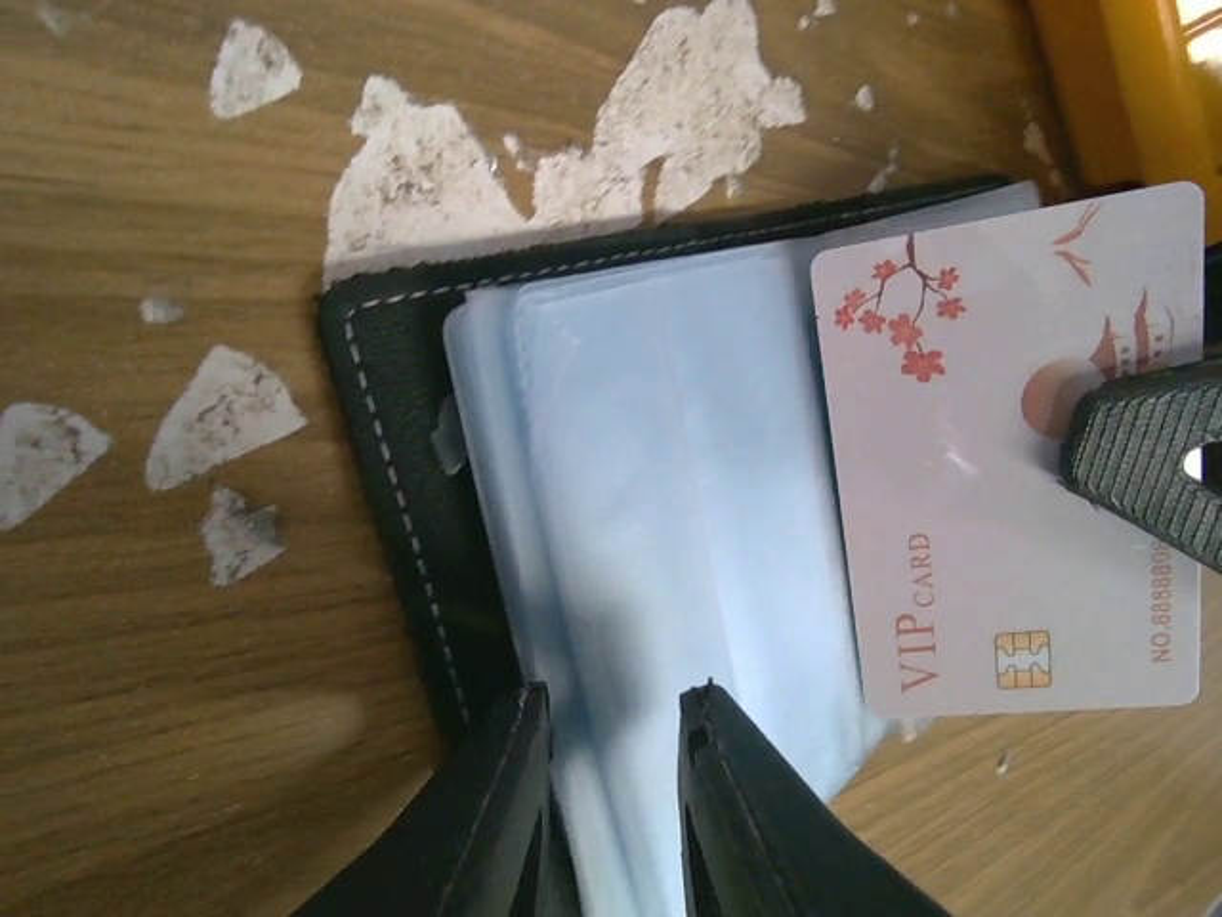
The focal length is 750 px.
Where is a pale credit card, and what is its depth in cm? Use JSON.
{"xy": [1007, 597], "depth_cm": 12.5}
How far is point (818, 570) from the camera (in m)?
0.12
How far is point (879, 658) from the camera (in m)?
0.13
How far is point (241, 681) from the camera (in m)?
0.09
